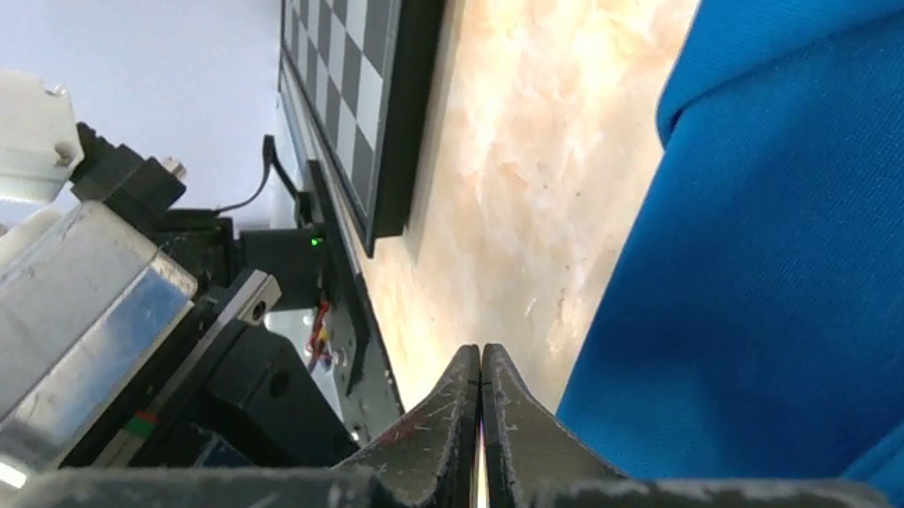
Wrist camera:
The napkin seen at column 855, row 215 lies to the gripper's right.
